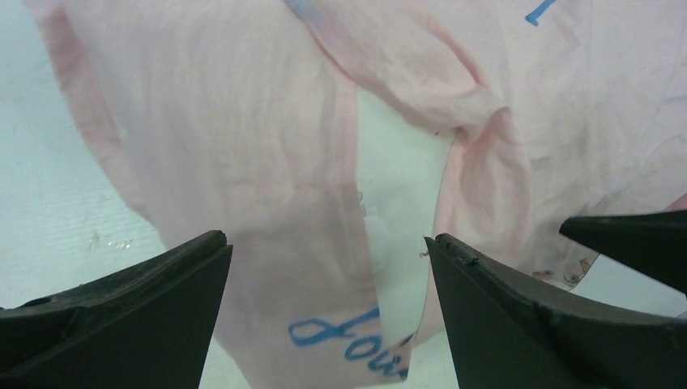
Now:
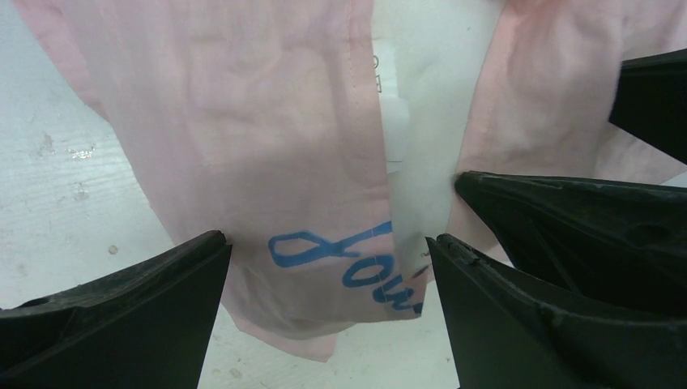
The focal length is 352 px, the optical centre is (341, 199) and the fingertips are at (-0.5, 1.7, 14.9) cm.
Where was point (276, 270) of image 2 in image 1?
[294, 349]
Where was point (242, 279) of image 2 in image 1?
[267, 357]
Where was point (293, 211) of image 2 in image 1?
[305, 303]
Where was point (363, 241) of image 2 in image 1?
[358, 324]
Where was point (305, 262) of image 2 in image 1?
[316, 342]
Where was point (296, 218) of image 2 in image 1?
[308, 308]
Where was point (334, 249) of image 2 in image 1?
[337, 331]
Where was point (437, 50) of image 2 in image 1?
[404, 179]
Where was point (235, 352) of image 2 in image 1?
out of view
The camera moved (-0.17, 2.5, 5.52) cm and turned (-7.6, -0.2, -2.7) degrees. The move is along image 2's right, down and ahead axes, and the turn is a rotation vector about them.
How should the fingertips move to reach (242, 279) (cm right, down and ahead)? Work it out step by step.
In image 1: (267, 357)
Lens distortion: small
With the camera's turn undone = (267, 357) rotated by (7.6, 0.2, 2.7) degrees = (266, 300)
Shift in x = 266 - 242 = 24 px
Pixels from centre = 266 - 341 = -75 px
Depth = (focal length * move right - pixels from centre * move ahead) / shift = (352 * (-0.17) - (-75) * 5.52) / 24 = (-59.84 - (-414)) / 24 = 354.16 / 24 = 14.8 cm
Right of the camera = (x - centre x) * depth / focal length = (242 - 341) * 14.8 / 352 = -4.2 cm
Down from the camera = (y - centre y) * depth / focal length = (279 - 199) * 14.8 / 352 = 3.4 cm
From the fingertips = (right, down, depth) - fingertips = (-4.2, 3.4, 14.8) - (-0.5, 1.7, 14.9) = (-3.7, 1.7, -0.1) cm
Between the fingers? maybe
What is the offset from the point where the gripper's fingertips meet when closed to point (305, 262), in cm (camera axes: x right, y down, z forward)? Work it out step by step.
In image 1: (316, 342)
Lens distortion: small
With the camera's turn undone = (316, 342) rotated by (7.6, 0.2, 2.7) degrees = (313, 289)
Shift in y = 289 - 262 = 27 px
Pixels from centre = 289 - 199 = 90 px
Depth = (focal length * move down - pixels from centre * move ahead) / shift = (352 * 2.5 - 90 * 5.52) / 27 = (880 - 496.8) / 27 = 383.2 / 27 = 14.2 cm
Right of the camera = (x - centre x) * depth / focal length = (305 - 341) * 14.2 / 352 = -1.5 cm
Down from the camera = (y - centre y) * depth / focal length = (262 - 199) * 14.2 / 352 = 2.5 cm
From the fingertips = (right, down, depth) - fingertips = (-1.5, 2.5, 14.2) - (-0.5, 1.7, 14.9) = (-1.0, 0.8, -0.7) cm
Between the fingers? yes
